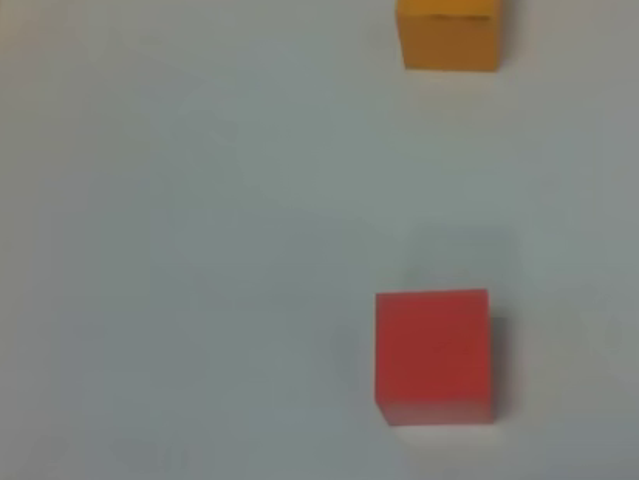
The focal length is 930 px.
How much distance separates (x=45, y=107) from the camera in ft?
1.477

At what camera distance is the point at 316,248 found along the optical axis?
0.391 metres

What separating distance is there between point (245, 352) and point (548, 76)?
175mm

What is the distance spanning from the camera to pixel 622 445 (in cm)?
33.2

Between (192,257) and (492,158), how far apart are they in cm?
13.4

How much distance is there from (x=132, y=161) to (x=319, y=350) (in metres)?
0.129

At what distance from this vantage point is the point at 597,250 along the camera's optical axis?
0.366 metres

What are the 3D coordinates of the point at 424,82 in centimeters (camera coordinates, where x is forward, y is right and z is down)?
(41.6, 4.7, -6.9)

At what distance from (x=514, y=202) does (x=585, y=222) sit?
30mm

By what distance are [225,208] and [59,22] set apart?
0.464 ft

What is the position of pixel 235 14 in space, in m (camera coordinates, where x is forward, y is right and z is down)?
(0.453, -0.040, -0.107)

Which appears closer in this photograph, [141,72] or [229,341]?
[229,341]

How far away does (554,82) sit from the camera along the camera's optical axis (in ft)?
1.322

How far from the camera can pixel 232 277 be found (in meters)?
0.392

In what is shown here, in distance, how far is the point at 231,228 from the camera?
403 mm

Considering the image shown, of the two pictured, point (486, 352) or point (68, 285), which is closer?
point (486, 352)

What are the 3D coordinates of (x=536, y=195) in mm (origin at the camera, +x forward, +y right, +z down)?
(381, 89, -18)

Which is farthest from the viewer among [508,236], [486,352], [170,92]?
[170,92]

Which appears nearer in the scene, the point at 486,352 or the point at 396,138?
the point at 486,352

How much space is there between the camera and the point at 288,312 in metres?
0.380

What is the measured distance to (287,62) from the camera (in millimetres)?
435

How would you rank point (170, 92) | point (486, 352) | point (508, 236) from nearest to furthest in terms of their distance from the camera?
point (486, 352) < point (508, 236) < point (170, 92)
